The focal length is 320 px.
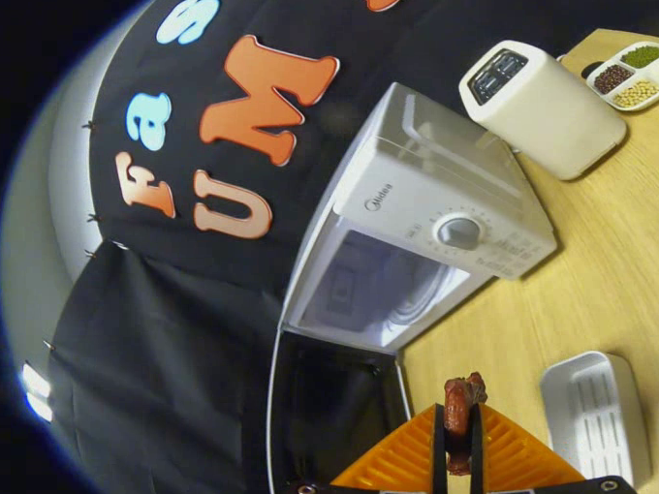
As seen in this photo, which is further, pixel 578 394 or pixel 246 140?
pixel 246 140

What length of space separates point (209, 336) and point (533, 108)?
3.987ft

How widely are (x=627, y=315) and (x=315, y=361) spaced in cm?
44.6

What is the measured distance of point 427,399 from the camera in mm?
418

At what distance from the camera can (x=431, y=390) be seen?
0.418m

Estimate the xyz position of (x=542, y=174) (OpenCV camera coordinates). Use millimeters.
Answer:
(273, -122, 348)

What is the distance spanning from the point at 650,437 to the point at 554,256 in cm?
25.0

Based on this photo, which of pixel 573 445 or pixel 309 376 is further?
pixel 309 376

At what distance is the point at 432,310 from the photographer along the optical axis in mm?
437

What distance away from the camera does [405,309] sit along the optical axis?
503mm

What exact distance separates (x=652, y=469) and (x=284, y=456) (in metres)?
0.408

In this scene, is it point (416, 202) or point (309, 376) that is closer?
point (416, 202)

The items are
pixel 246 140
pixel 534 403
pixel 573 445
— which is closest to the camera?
pixel 573 445

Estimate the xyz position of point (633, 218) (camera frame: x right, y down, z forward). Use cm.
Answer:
(28.1, -4.3, 19.9)

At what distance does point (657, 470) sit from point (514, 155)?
0.503 m

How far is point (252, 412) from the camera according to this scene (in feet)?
3.197

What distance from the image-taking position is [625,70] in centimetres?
21.4

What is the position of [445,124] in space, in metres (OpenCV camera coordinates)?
(0.124, -0.172, 0.337)

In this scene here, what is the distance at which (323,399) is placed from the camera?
0.432m

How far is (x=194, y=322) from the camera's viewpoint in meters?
1.123

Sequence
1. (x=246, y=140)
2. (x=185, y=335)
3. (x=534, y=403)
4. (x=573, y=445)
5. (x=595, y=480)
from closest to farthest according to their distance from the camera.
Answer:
(x=595, y=480), (x=573, y=445), (x=534, y=403), (x=246, y=140), (x=185, y=335)

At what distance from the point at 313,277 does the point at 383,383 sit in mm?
257

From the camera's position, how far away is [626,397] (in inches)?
4.97
